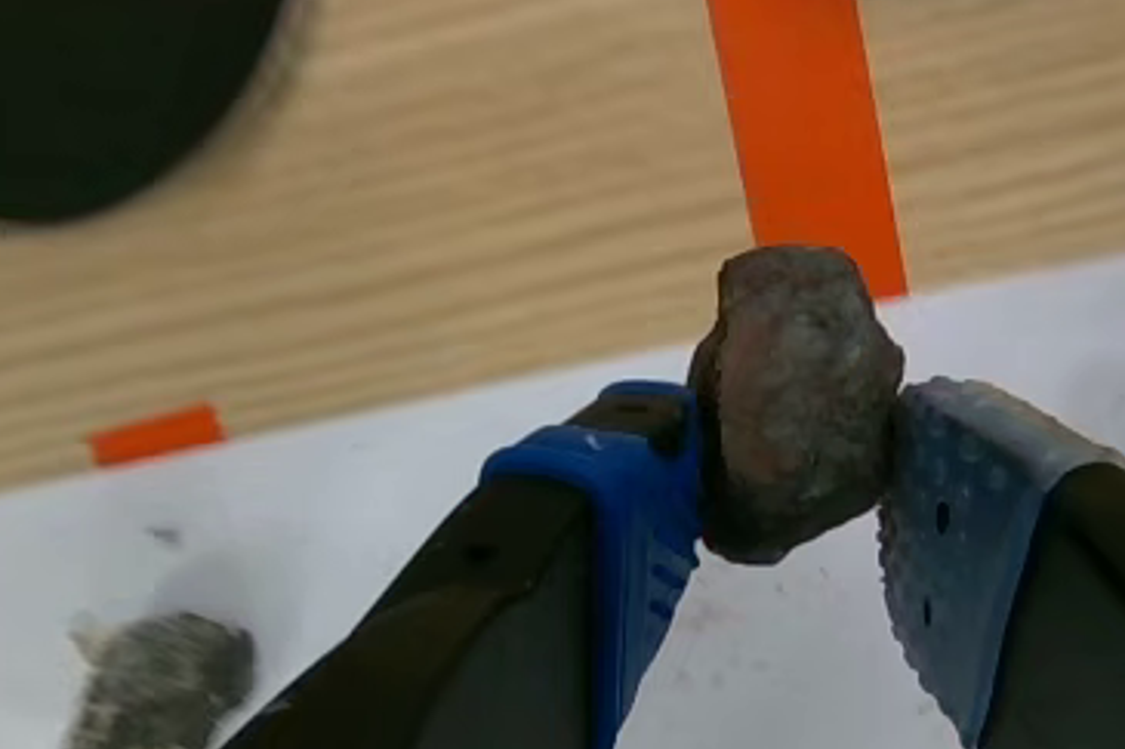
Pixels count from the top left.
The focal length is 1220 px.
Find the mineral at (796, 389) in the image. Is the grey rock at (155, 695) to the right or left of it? Left
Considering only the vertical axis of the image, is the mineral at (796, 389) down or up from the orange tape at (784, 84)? Down
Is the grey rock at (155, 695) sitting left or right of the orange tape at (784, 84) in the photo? Left
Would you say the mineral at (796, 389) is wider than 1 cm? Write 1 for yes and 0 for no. 1
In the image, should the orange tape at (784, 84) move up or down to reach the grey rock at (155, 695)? Down
